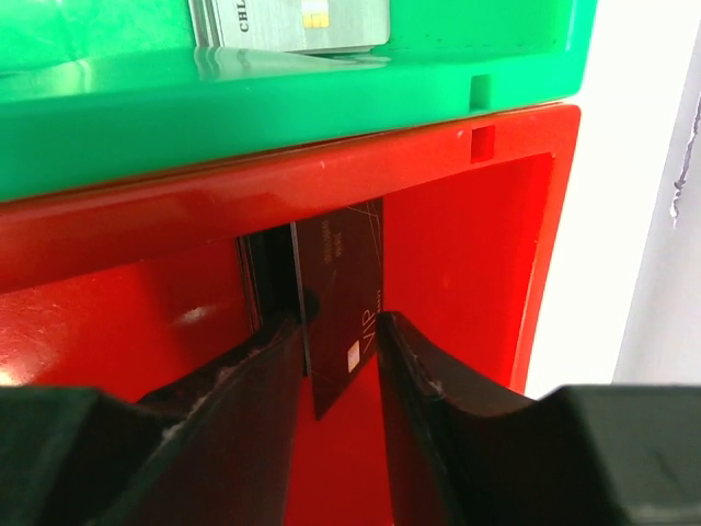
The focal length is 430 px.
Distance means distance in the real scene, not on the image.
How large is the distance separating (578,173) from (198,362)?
0.774 feet

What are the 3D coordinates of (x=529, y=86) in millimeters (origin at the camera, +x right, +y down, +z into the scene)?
(38, -36, 89)

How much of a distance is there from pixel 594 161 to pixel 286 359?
0.794 ft

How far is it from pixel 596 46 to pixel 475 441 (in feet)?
0.812

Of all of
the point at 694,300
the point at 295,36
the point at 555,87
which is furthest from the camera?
the point at 694,300

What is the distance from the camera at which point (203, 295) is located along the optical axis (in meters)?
0.146

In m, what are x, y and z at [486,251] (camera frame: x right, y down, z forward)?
(0.040, -0.002, 0.124)

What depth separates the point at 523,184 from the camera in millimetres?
108

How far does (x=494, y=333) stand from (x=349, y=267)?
5.2 cm

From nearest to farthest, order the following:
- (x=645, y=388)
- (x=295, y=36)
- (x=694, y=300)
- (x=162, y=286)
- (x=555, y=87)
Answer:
(x=645, y=388), (x=555, y=87), (x=295, y=36), (x=162, y=286), (x=694, y=300)

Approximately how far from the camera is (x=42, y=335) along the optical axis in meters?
0.123

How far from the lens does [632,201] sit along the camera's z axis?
311 mm

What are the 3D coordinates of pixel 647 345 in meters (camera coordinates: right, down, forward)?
(0.299, 0.085, 0.423)

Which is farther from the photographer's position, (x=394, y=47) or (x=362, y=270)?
(x=362, y=270)

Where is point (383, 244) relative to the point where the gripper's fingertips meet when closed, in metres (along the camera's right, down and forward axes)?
(0.017, -0.024, 0.017)

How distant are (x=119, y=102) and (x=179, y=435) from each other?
0.040 meters

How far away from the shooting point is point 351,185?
0.072m

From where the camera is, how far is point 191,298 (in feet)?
0.473

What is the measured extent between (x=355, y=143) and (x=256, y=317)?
0.309 ft

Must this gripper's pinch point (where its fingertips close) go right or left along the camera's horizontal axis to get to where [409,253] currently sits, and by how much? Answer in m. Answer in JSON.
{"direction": "right", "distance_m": 0.025}

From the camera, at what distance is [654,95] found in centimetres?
27.3

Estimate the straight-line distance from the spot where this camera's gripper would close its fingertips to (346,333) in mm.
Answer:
12

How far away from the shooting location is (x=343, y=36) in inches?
4.89

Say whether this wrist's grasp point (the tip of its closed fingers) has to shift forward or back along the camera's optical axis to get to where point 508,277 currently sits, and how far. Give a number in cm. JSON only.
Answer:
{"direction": "back", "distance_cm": 2.8}

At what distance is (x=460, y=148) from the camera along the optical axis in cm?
8.3

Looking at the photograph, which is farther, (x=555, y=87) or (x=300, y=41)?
(x=300, y=41)
